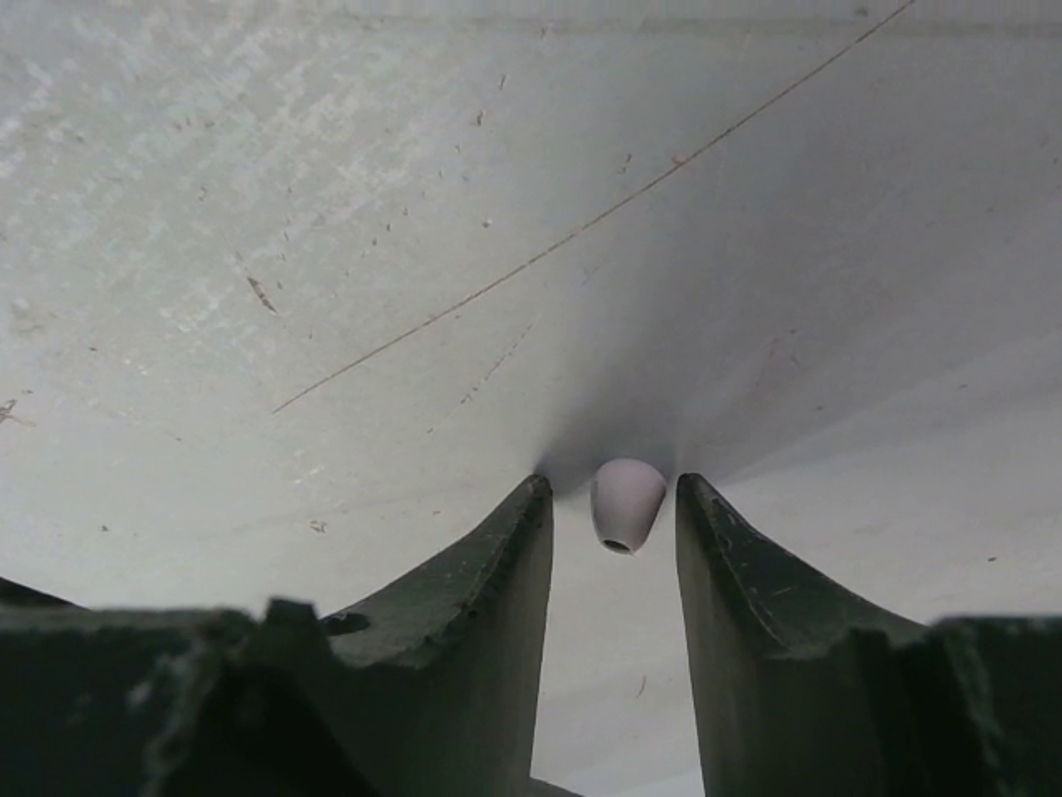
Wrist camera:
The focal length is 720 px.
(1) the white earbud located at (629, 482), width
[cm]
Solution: 1.4
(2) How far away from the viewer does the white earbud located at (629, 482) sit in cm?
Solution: 14.3
